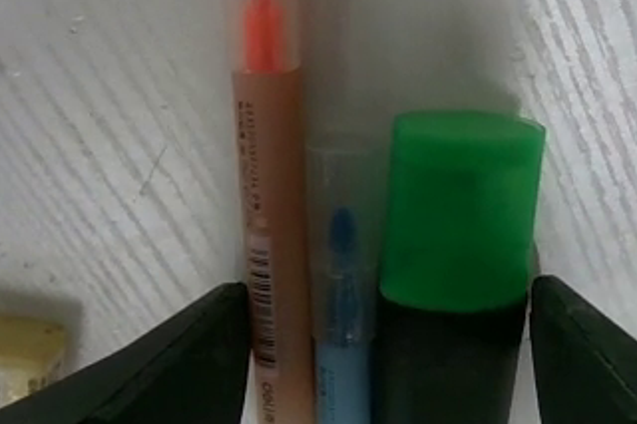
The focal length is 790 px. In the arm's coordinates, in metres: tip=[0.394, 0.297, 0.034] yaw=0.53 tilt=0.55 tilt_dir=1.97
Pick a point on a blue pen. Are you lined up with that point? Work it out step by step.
Blue pen: pixel (345, 188)
Going straight down, the gripper lands at: (390, 296)
Error right in the picture: about -0.007 m
Error up in the picture: about 0.022 m
Picture right, in the arm's axes = (cos(yaw), sin(yaw)) = (cos(0.53), sin(0.53)) = (0.863, 0.506)
Picture up, in the arm's axes = (-sin(yaw), cos(yaw)) = (-0.506, 0.863)
Move = error right * picture right + error up * picture up = -0.007 * (0.863, 0.506) + 0.022 * (-0.506, 0.863) = (-0.017, 0.015) m
Target = tip + move = (0.394, 0.297) + (-0.017, 0.015) = (0.377, 0.312) m
Length of the move = sqrt((-0.017)^2 + 0.015^2) = 0.023 m
Lined up (within 0.02 m)? 0.023 >= 0.02, so no
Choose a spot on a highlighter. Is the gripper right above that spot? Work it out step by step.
Highlighter: pixel (464, 170)
Going straight down, the gripper lands at: (390, 296)
Error right in the picture: about 0.013 m
Error up in the picture: about 0.027 m
Picture right, in the arm's axes = (cos(yaw), sin(yaw)) = (cos(0.53), sin(0.53)) = (0.863, 0.506)
Picture up, in the arm's axes = (-sin(yaw), cos(yaw)) = (-0.506, 0.863)
Move = error right * picture right + error up * picture up = 0.013 * (0.863, 0.506) + 0.027 * (-0.506, 0.863) = (-0.002, 0.030) m
Target = tip + move = (0.394, 0.297) + (-0.002, 0.030) = (0.392, 0.327) m
Length of the move = sqrt((-0.002)^2 + 0.030^2) = 0.030 m
Lined up (within 0.02 m)? 0.030 >= 0.02, so no
